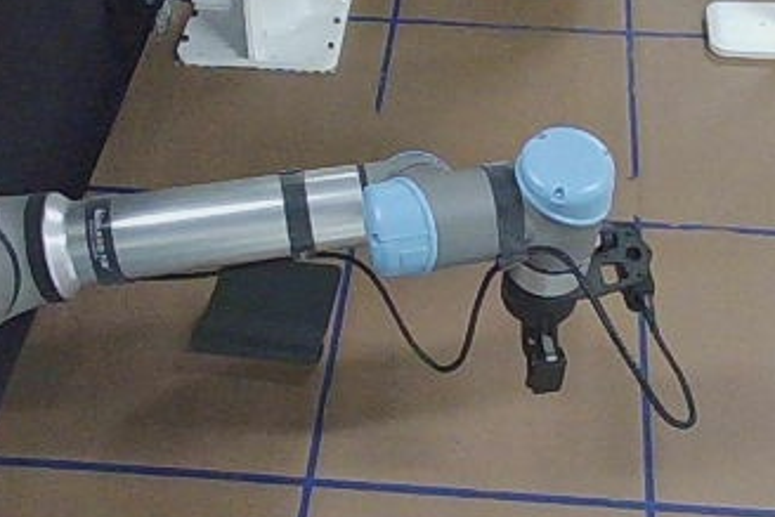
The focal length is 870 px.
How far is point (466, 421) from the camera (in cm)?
106.1
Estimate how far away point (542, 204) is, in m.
0.66
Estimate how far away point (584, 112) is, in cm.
136.1
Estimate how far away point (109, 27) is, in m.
1.54
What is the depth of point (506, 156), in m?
1.31
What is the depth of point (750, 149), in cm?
131.8
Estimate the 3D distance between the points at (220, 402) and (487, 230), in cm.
57.3
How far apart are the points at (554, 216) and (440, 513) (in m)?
0.49
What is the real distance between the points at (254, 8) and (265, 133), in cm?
21.4
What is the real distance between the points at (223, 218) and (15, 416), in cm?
52.8
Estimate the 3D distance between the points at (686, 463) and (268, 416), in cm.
50.8
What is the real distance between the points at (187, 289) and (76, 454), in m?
0.25
